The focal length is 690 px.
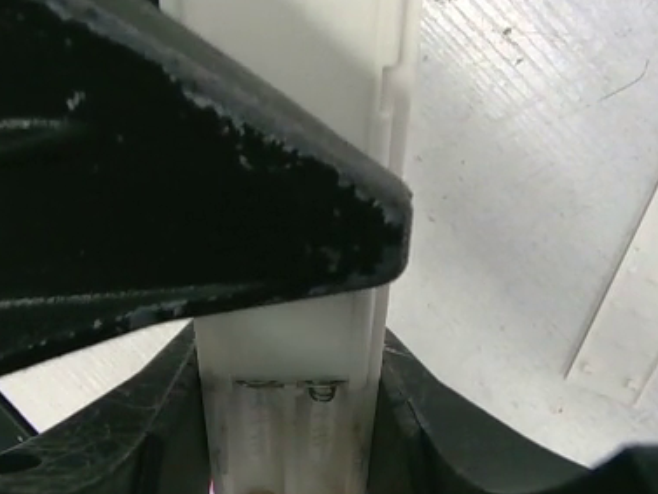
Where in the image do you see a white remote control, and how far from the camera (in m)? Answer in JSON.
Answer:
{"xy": [288, 46], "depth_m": 0.076}

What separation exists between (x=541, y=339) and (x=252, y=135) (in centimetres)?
23.0

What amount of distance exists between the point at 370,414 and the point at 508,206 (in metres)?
0.164

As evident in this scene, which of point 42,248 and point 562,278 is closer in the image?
point 42,248

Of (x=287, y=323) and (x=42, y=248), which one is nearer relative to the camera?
(x=42, y=248)

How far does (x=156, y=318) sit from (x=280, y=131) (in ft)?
0.082

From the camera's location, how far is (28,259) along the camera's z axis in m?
0.067

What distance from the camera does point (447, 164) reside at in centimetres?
26.2

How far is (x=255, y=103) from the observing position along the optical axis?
62 millimetres

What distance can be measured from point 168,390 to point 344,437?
3.3cm

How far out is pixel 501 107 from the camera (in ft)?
0.832

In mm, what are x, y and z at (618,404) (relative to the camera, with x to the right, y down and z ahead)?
(113, 61, 270)

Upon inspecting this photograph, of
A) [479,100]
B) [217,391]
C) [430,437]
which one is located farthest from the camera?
[479,100]

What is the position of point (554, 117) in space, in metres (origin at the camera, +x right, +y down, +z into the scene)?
(0.081, -0.047, 0.251)

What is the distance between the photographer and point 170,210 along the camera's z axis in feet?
0.217

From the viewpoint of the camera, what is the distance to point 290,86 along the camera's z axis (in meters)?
0.079

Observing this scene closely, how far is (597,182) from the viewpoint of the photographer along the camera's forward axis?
25.4cm

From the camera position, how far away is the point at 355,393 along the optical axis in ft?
0.363
